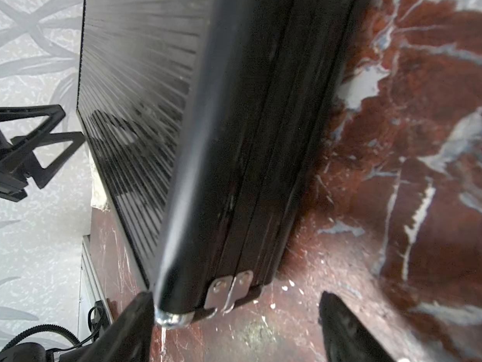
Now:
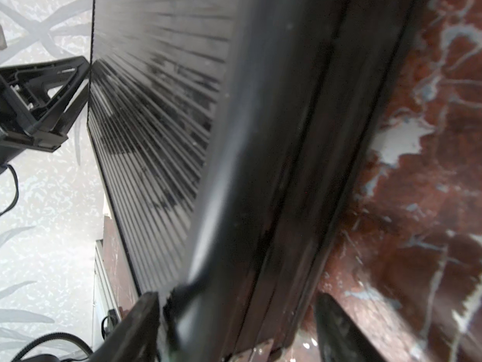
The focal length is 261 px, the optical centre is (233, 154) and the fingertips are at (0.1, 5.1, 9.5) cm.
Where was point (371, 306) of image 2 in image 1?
[340, 238]
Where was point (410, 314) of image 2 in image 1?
[371, 237]
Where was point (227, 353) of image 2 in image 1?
[210, 274]
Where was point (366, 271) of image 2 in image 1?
[335, 207]
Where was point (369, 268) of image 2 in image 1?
[337, 204]
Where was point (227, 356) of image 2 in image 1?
[209, 280]
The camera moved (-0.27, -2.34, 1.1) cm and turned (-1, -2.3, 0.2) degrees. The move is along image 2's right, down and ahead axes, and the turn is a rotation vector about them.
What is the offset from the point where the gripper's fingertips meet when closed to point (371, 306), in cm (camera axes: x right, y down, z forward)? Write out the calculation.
Same point in image 1: (340, 238)
Lens distortion: small
Corrected for the turn = (340, 238) rotated by (1, 2.3, -0.2) degrees = (352, 234)
Parallax in y = 234 - 306 = -72 px
Pixels from centre = 234 - 154 = 80 px
Depth = (focal length * move down - pixels from centre * move ahead) / parallax = (261 * (-2.34) - 80 * 1.1) / (-72) = (-610.74 - 88) / (-72) = -698.74 / (-72) = 9.7 cm
Right of the camera ~ 5.2 cm
Down from the camera ~ 5.3 cm
Offset = (right, down, depth) - fingertips = (5.2, 5.3, 9.7) - (0.1, 5.1, 9.5) = (5.1, 0.2, 0.2) cm
Between the fingers? no
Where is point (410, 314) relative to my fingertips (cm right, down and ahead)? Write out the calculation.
Same point in image 1: (371, 237)
Lens distortion: small
Corrected for the turn = (371, 237) rotated by (1, 2.3, -0.2) degrees = (384, 233)
Parallax in y = 233 - 314 = -81 px
Pixels from centre = 233 - 154 = 79 px
Depth = (focal length * move down - pixels from centre * move ahead) / parallax = (261 * (-2.34) - 79 * 1.1) / (-81) = (-610.74 - 86.9) / (-81) = -697.64 / (-81) = 8.6 cm
Right of the camera ~ 5.9 cm
Down from the camera ~ 4.9 cm
Offset = (right, down, depth) - fingertips = (5.9, 4.9, 8.6) - (0.1, 5.1, 9.5) = (5.8, -0.2, -0.9) cm
Between the fingers? no
